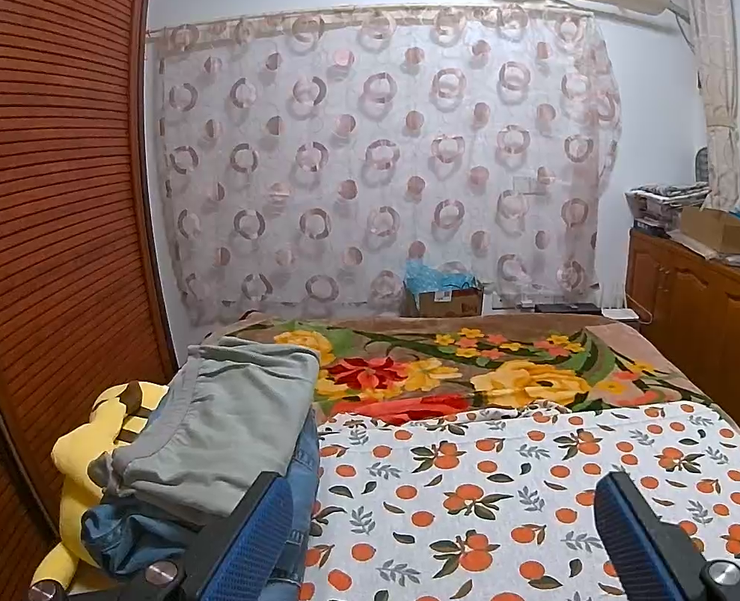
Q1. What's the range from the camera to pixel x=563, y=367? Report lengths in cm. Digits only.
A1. 114.5

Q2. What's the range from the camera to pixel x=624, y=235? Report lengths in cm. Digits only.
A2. 206.3

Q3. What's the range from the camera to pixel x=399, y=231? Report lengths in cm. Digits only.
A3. 209.7

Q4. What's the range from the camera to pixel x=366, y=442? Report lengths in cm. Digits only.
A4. 47.7

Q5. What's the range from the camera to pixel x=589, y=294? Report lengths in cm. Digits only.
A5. 210.8

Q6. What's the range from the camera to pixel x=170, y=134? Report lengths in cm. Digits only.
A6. 197.9

